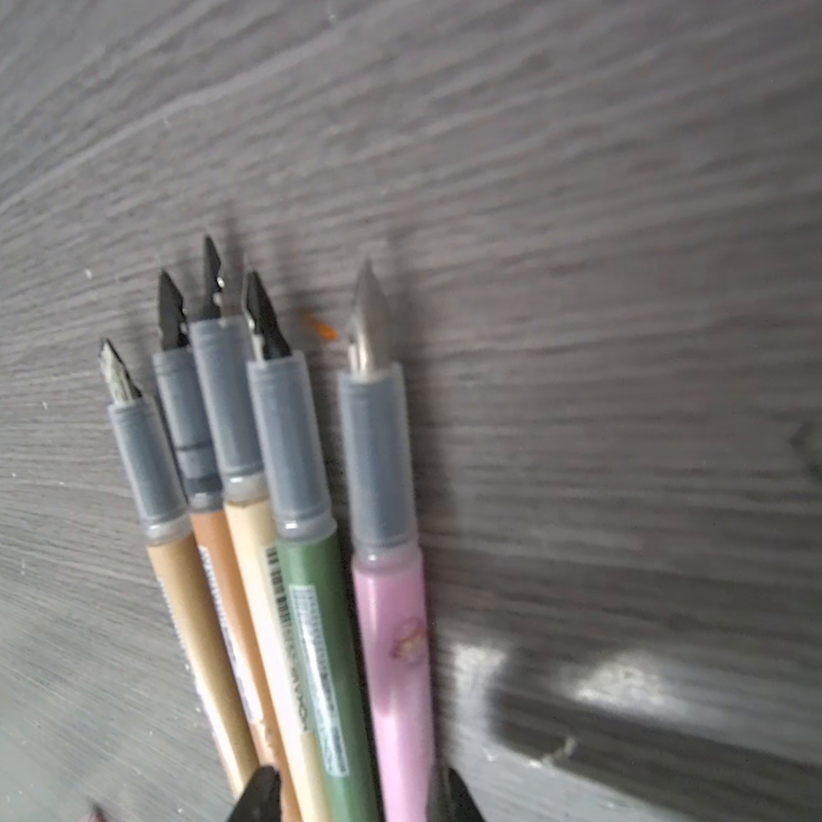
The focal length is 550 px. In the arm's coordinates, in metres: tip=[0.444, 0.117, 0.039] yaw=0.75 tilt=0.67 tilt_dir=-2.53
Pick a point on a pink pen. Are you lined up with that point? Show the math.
Pink pen: at (393, 705)
Spot straight below the gripper: (391, 748)
Error right in the image ≈ 0.000 m
Error up in the image ≈ 0.011 m
Image right, in the arm's axes = (cos(yaw), sin(yaw)) = (cos(0.75), sin(0.75)) = (0.732, 0.682)
Image up, in the arm's axes = (-sin(yaw), cos(yaw)) = (-0.682, 0.732)
Move = error right · image right + error up · image up = 0.000 · (0.732, 0.682) + 0.011 · (-0.682, 0.732) = (-0.008, 0.008) m
Goal = tip + move = (0.444, 0.117) + (-0.008, 0.008) = (0.436, 0.125) m
Length of the move = √((-0.008)² + 0.008²) = 0.011 m
Lined up (within 0.02 m)? 0.011 < 0.02, so yes
